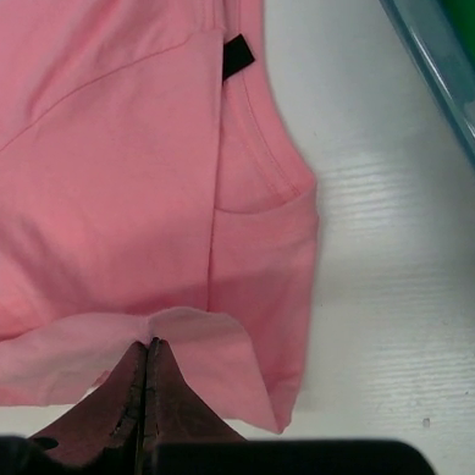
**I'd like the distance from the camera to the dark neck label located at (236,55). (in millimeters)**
251mm.

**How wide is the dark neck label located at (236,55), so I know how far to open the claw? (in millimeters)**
16mm.

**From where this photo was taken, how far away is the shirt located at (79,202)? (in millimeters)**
290mm.

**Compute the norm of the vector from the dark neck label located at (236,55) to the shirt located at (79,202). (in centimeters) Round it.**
12cm.

